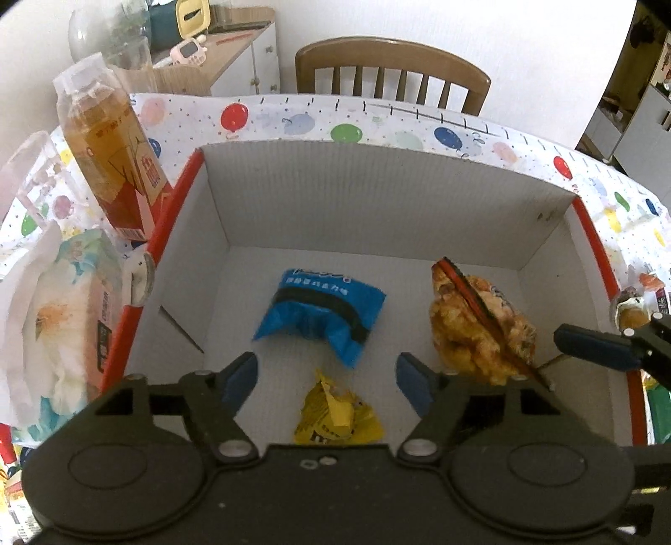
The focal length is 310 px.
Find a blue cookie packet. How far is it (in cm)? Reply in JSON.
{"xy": [331, 307], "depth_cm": 19.4}
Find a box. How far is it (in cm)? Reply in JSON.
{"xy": [252, 211], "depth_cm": 22.1}
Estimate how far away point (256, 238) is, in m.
0.246
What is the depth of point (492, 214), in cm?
20.4
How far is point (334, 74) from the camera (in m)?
0.595
